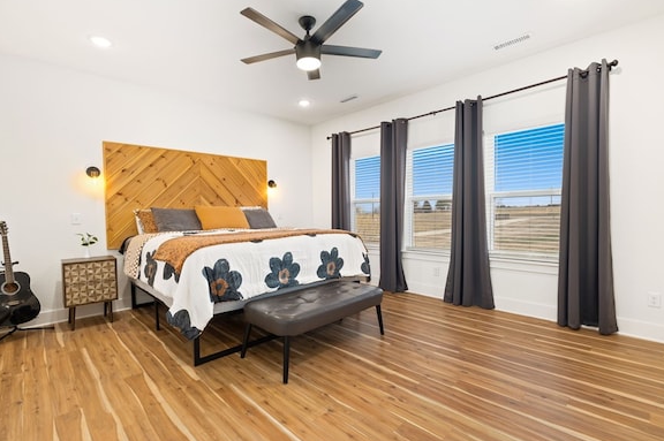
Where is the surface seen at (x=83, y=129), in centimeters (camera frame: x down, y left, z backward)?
(-97, 264, -332)

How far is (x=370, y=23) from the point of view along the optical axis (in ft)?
8.37

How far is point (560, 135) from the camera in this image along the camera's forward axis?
3.08 metres

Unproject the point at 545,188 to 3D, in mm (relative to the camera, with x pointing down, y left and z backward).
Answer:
(-320, -2100, -3192)

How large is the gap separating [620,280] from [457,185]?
162 cm

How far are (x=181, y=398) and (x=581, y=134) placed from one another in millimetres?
3687

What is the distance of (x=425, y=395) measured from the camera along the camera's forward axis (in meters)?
1.87

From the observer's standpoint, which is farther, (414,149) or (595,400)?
(414,149)

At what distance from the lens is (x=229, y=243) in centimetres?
240

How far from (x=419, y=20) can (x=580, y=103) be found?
1608 mm

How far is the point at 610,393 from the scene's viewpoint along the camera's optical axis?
6.20 feet

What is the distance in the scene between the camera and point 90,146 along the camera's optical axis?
336 centimetres

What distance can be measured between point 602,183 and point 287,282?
9.04 feet

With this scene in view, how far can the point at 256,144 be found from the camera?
15.9 ft

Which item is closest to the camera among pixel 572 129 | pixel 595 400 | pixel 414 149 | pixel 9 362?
pixel 595 400

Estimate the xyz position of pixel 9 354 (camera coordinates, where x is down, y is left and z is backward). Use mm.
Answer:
(1024, 2474, -2398)

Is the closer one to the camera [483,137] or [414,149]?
[483,137]

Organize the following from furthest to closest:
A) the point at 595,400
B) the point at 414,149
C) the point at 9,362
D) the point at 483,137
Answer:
the point at 414,149 → the point at 483,137 → the point at 9,362 → the point at 595,400

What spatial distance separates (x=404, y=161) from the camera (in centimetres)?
418

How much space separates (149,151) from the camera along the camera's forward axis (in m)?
3.76

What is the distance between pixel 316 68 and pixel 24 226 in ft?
10.2

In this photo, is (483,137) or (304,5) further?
(483,137)

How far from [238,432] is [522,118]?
142 inches
